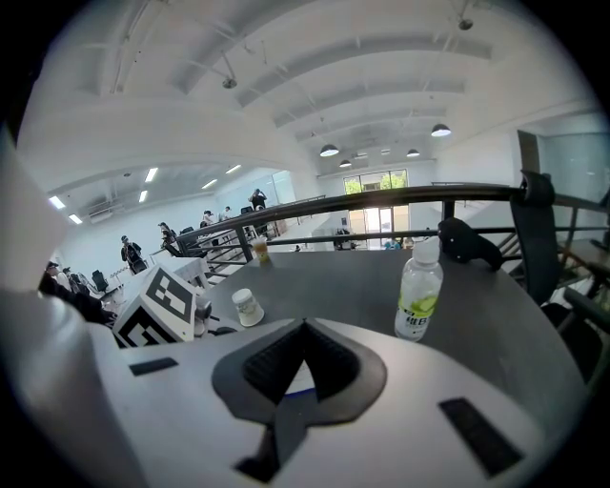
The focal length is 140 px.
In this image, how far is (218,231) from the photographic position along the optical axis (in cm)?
124.1

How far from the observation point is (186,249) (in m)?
1.80

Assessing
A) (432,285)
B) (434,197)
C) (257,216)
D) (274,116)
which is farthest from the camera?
(274,116)

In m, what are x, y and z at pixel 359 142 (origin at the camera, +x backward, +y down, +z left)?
(-5.077, -4.441, -2.225)

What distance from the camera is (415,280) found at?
194 millimetres

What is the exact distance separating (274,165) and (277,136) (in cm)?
113.2

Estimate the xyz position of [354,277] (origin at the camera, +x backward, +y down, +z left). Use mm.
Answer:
(-493, 106, -168)

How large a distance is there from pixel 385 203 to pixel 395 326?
0.59 metres

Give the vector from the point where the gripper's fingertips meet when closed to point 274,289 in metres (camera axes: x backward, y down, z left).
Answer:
(-0.419, 0.103, 0.113)

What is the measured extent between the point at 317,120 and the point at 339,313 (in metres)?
5.57

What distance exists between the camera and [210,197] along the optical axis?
5984 mm

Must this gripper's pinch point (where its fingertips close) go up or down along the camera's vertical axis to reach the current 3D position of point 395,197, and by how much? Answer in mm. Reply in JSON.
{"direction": "up", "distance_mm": 297}

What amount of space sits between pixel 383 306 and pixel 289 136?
19.700 feet

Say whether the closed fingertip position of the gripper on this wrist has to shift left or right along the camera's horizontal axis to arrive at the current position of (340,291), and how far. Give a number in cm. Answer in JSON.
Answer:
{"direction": "right", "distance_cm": 11.4}

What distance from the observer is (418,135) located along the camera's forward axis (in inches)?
156.67

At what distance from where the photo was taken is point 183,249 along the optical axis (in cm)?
179.7

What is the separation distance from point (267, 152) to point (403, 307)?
4576 millimetres

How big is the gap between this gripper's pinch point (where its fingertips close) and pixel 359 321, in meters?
0.28

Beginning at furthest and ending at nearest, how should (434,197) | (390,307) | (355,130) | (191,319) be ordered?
1. (355,130)
2. (434,197)
3. (390,307)
4. (191,319)

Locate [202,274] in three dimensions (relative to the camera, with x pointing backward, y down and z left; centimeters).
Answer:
(-129.1, 28.0, 107.8)

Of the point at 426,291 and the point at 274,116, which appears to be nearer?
the point at 426,291

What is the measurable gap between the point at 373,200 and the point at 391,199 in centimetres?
8.9

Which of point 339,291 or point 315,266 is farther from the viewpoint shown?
point 315,266

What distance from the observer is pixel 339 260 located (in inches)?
25.10

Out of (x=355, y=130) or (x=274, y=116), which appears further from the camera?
(x=355, y=130)

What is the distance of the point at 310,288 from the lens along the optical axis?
0.49 m

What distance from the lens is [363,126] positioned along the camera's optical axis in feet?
13.78
